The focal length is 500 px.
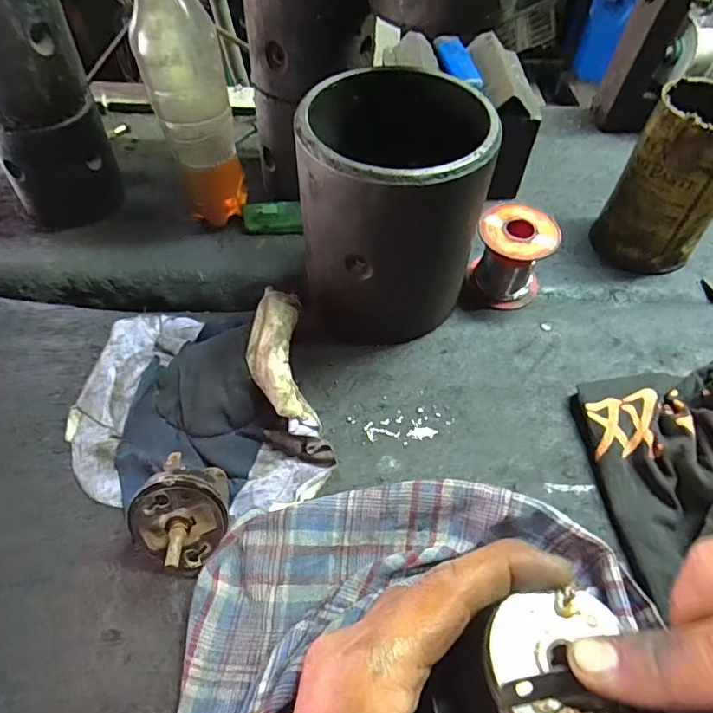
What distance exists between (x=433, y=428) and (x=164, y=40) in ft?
0.959

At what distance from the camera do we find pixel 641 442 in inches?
11.34

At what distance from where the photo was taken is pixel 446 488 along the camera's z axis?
0.261 meters

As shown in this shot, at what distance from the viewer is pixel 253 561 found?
251 mm

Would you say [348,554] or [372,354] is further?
[372,354]

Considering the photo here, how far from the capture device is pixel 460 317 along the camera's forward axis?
1.190ft

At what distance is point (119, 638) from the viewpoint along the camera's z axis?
9.46 inches

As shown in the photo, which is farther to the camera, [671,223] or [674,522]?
[671,223]

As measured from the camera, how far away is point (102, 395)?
12.44 inches

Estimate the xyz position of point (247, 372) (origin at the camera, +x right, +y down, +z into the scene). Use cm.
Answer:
(-6.6, 1.0, 30.5)

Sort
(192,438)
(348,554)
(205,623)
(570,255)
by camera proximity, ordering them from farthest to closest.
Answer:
(570,255), (192,438), (348,554), (205,623)

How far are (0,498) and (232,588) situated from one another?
0.147 m

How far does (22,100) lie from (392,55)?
0.961 feet

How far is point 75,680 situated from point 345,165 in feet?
0.896

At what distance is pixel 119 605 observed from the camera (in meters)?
0.251

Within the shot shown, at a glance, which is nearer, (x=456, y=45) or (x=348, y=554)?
(x=348, y=554)

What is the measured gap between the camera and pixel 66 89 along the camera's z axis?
33.9 centimetres

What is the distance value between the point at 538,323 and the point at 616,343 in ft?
0.179

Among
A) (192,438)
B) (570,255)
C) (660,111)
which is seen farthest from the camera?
(570,255)

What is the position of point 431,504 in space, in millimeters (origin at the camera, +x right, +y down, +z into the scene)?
(39, 77, 260)

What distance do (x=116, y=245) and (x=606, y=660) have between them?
406mm

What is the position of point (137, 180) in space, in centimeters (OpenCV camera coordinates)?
(-19.4, -15.6, 44.7)

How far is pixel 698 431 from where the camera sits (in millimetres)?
286
